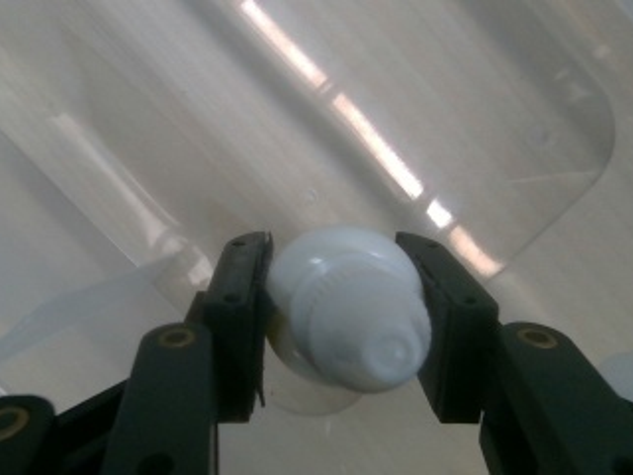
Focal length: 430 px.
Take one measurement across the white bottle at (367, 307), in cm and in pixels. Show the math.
Physical size ≈ 2.8 cm
Edge pixels: (275, 320), (424, 300)
Size in pixels = √((424 - 275)² + (320 - 300)²) = 150 px
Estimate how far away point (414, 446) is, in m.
0.18
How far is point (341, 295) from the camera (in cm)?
7.2
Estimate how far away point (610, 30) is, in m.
0.16
